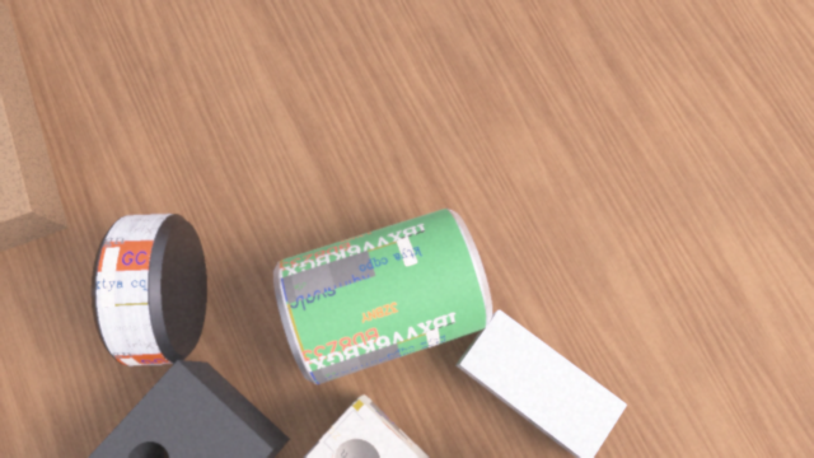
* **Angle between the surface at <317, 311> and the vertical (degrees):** 86°
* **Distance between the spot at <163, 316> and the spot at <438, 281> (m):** 0.143 metres
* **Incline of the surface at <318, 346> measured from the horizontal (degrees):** 32°
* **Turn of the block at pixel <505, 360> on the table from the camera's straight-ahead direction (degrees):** 56°
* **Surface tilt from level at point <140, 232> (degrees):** 37°
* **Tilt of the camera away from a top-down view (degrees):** 14°
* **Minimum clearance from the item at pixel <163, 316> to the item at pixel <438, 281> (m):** 0.051 metres
